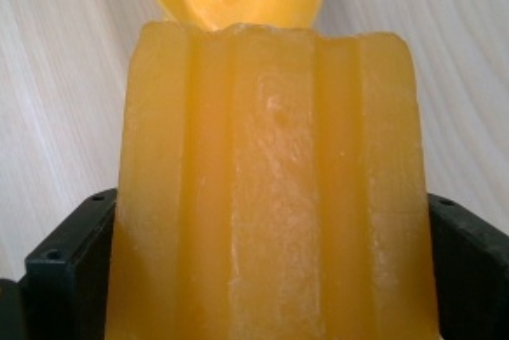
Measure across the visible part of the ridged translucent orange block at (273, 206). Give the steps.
Real size: about 6.3 cm
Endpoints: (117, 206), (426, 206)
Size in pixels = 426 - 117 = 309 px
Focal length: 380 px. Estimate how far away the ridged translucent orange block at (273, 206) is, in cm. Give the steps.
Distance = focal length * real size / size in pixels = 380 * 6.3 / 309 = 7.7 cm
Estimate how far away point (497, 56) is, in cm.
19.9
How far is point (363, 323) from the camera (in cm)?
7.1
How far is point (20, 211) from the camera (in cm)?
18.4
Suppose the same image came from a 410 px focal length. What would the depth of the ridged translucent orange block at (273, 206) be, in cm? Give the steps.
Distance = focal length * real size / size in pixels = 410 * 6.3 / 309 = 8.4 cm
